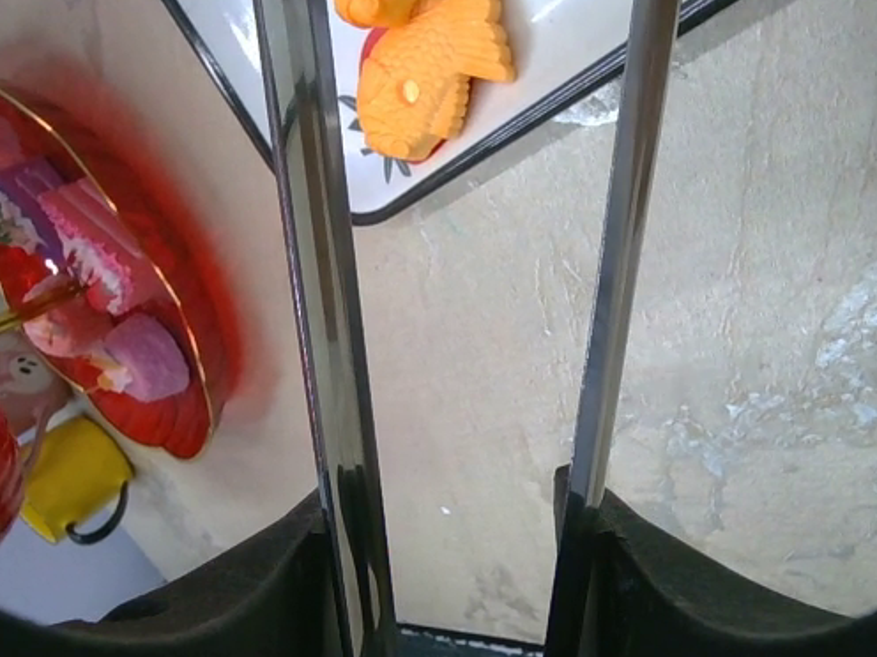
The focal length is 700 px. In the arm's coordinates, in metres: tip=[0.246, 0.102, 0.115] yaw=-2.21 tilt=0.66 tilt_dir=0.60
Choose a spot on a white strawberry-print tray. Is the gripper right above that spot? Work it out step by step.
White strawberry-print tray: at (564, 15)
Spot straight below the gripper: (664, 277)
Gap right in the image ≈ -0.037 m
Gap up in the image ≈ 0.071 m
Image right, in the arm's axes = (cos(yaw), sin(yaw)) = (cos(-2.21), sin(-2.21)) = (-0.597, -0.803)
Image up, in the arm's axes = (-sin(yaw), cos(yaw)) = (0.803, -0.597)
Move = gap right * image right + gap up * image up = -0.037 * (-0.597, -0.803) + 0.071 * (0.803, -0.597) = (0.079, -0.013) m
Target = tip + move = (0.246, 0.102) + (0.079, -0.013) = (0.325, 0.089) m
Distance to move = sqrt(0.079^2 + (-0.013)^2) = 0.080 m
Lined up (within 0.02 m)? 0.080 >= 0.02, so no
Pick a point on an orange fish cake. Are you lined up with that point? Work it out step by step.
Orange fish cake: at (418, 71)
Spot straight below the gripper: (664, 277)
Gap right in the image ≈ -0.075 m
Gap up in the image ≈ 0.055 m
Image right, in the arm's axes = (cos(yaw), sin(yaw)) = (cos(-2.21), sin(-2.21)) = (-0.597, -0.803)
Image up, in the arm's axes = (-sin(yaw), cos(yaw)) = (0.803, -0.597)
Move = gap right * image right + gap up * image up = -0.075 * (-0.597, -0.803) + 0.055 * (0.803, -0.597) = (0.089, 0.027) m
Target = tip + move = (0.246, 0.102) + (0.089, 0.027) = (0.335, 0.129) m
Distance to move = sqrt(0.089^2 + 0.027^2) = 0.093 m
Lined up (within 0.02 m)? 0.093 >= 0.02, so no
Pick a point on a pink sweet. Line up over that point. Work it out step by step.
Pink sweet: at (140, 345)
Spot straight below the gripper: (664, 277)
Gap right in the image ≈ -0.299 m
Gap up in the image ≈ -0.129 m
Image right, in the arm's axes = (cos(yaw), sin(yaw)) = (cos(-2.21), sin(-2.21)) = (-0.597, -0.803)
Image up, in the arm's axes = (-sin(yaw), cos(yaw)) = (0.803, -0.597)
Move = gap right * image right + gap up * image up = -0.299 * (-0.597, -0.803) + (-0.129) * (0.803, -0.597) = (0.075, 0.317) m
Target = tip + move = (0.246, 0.102) + (0.075, 0.317) = (0.321, 0.419) m
Distance to move = sqrt(0.075^2 + 0.317^2) = 0.326 m
Lined up to begin with (within 0.02 m)? 0.326 >= 0.02, so no
